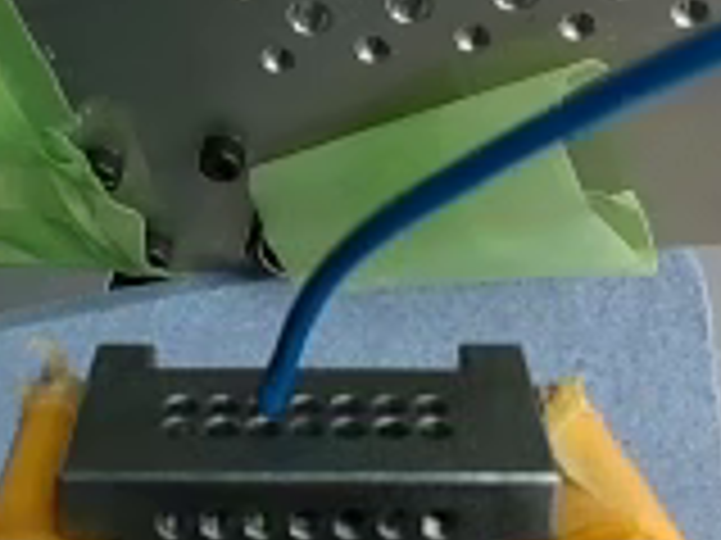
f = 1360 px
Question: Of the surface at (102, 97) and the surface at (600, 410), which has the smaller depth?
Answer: The surface at (102, 97)

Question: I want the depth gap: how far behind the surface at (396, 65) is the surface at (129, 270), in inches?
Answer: About 2.4 inches

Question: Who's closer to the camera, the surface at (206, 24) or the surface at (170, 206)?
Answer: The surface at (206, 24)

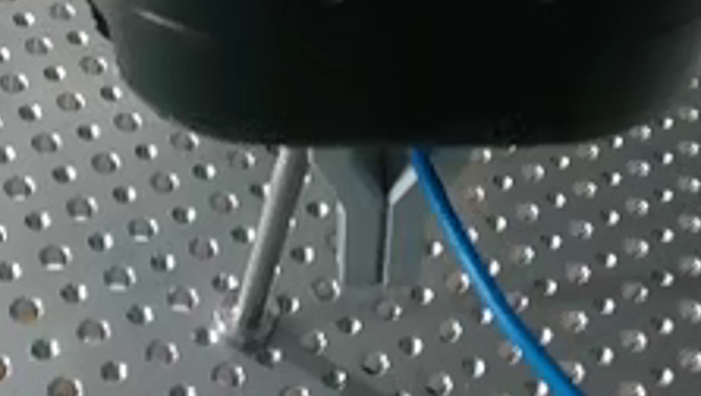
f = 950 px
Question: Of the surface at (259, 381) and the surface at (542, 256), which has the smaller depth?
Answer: The surface at (259, 381)

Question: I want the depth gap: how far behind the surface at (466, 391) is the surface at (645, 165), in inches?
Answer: About 3.2 inches

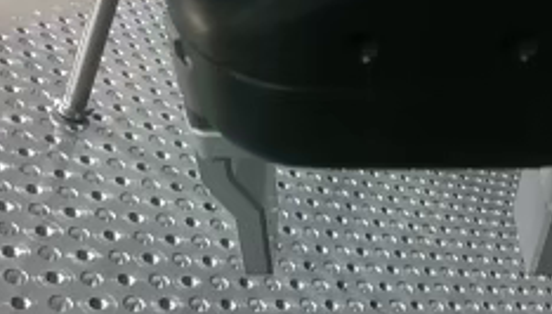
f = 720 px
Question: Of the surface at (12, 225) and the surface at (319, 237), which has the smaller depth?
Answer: The surface at (12, 225)

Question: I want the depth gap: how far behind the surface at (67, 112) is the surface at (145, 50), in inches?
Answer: About 4.4 inches

